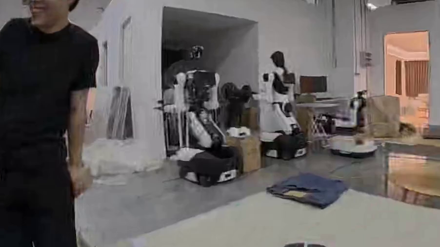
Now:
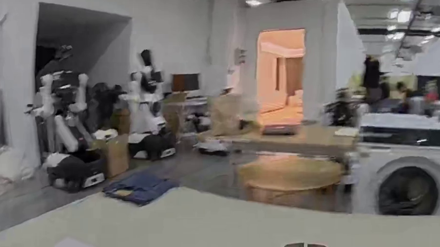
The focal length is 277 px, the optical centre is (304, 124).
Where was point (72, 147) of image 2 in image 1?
[206, 143]
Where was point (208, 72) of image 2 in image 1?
[334, 74]
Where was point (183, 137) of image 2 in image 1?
[313, 138]
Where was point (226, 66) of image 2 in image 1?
[352, 69]
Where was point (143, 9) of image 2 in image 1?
[266, 13]
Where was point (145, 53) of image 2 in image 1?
[277, 55]
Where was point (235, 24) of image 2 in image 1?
[358, 27]
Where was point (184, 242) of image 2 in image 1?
out of view
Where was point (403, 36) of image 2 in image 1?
out of view
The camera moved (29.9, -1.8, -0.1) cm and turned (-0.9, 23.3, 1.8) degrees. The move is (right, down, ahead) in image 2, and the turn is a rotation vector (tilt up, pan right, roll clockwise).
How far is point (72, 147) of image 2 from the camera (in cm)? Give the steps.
In image 1: (206, 143)
Lens distortion: too large to triangulate
Depth by eye: about 219.6 cm
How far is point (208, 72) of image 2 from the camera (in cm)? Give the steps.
In image 1: (334, 74)
Lens distortion: too large to triangulate
Depth by eye: about 620.0 cm
